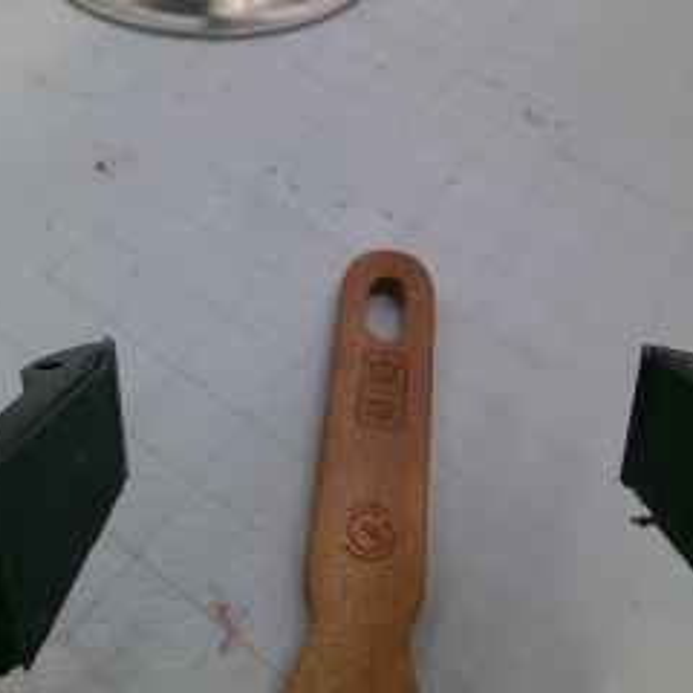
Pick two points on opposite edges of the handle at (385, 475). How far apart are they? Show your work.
Actual size ≈ 2.4 cm
Endpoints: (319, 470), (428, 479)
Size in the image = √((428 − 319)² + (479 − 470)²) = 109 px
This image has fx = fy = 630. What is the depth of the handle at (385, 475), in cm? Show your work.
Depth = focal length × actual size / size in the image = 630 × 2.4 / 109 = 13.9 cm
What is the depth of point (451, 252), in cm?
18.2
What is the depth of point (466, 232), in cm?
18.6
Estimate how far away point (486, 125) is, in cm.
21.4
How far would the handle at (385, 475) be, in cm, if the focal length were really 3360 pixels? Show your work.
Depth = focal length × actual size / size in the image = 3360 × 2.4 / 109 = 74.0 cm
